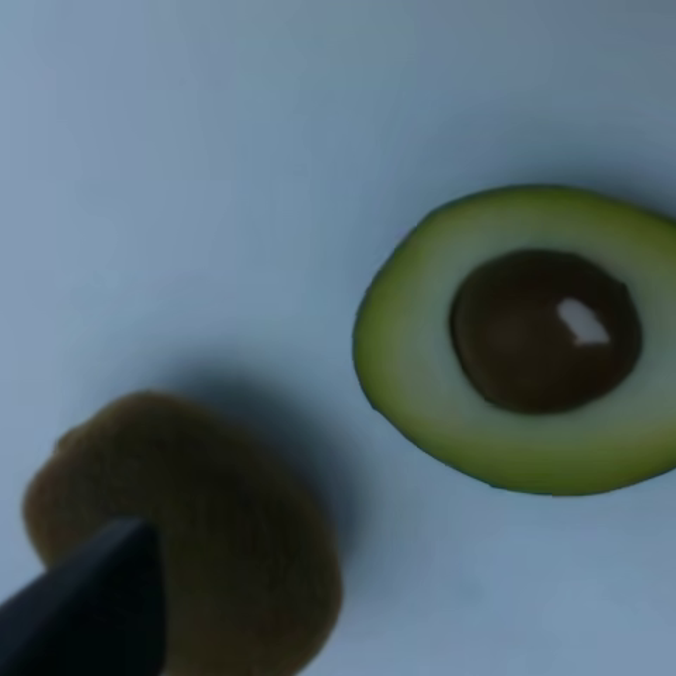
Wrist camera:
What about the brown kiwi located at (245, 538), within 0.2 m of the jaw tips? Reply YES or NO.
YES.
tcp to the green fruit located at (555, 338) along the approach axis, how far
0.077 m.
What lateral offset do the fingertips have to make up to be aligned with the green fruit located at (555, 338)?
0.030 m to the right.
